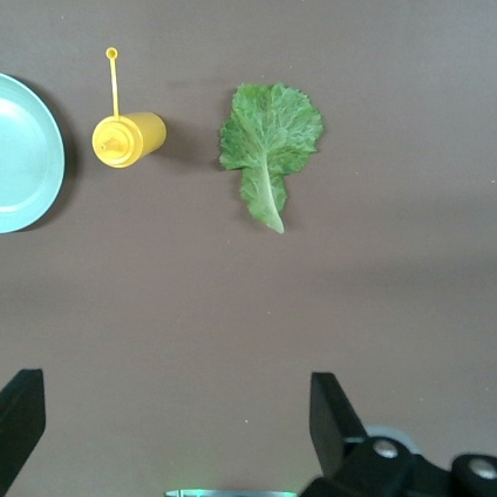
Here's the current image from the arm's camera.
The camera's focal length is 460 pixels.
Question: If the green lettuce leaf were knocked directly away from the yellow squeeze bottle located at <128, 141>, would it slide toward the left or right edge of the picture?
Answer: right

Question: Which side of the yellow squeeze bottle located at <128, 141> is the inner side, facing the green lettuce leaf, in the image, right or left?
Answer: right

